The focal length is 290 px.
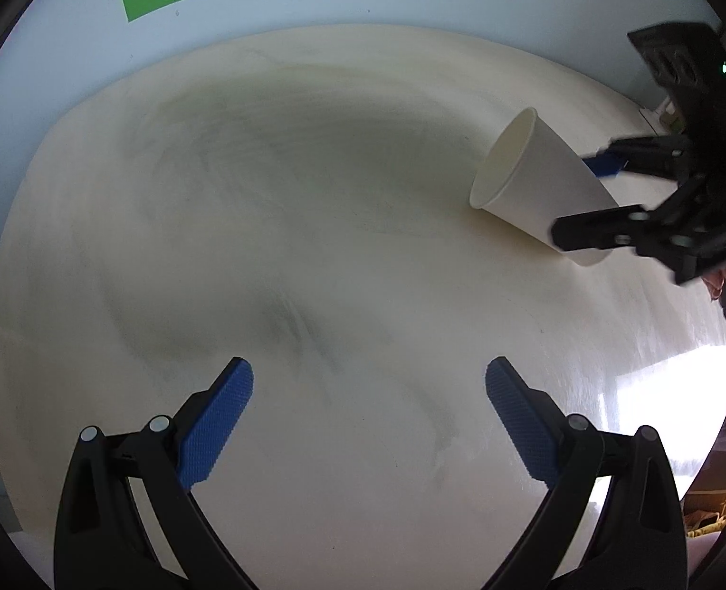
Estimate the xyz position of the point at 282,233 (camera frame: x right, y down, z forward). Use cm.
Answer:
(-4.6, -3.5, 15.8)

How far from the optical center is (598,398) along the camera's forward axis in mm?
143

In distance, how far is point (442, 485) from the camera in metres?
0.125

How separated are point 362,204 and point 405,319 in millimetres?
73

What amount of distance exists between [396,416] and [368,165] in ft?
0.496

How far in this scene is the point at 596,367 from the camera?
14.9cm

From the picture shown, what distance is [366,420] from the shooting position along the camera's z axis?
0.133 meters

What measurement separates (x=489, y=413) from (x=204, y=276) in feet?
0.573

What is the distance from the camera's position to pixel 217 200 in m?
0.162

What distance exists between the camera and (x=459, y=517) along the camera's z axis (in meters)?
0.119

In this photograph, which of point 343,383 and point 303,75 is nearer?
point 343,383

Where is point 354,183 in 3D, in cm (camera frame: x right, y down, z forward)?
(-0.5, -7.0, 17.2)

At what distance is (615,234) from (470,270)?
8.7 centimetres

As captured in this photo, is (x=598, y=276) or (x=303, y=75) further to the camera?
(x=303, y=75)

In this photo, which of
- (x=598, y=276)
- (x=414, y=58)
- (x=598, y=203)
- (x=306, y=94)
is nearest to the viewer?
(x=598, y=203)

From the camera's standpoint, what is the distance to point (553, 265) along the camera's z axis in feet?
0.550

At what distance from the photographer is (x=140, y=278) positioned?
0.143 metres

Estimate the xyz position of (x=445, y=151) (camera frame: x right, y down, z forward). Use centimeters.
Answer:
(6.0, -10.4, 18.8)

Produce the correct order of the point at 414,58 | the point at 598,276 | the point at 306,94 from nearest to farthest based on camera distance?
the point at 598,276, the point at 306,94, the point at 414,58

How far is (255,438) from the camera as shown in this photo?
126 millimetres

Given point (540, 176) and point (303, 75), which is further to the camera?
point (303, 75)

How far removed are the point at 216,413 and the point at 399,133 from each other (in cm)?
20.5

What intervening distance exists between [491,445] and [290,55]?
370mm
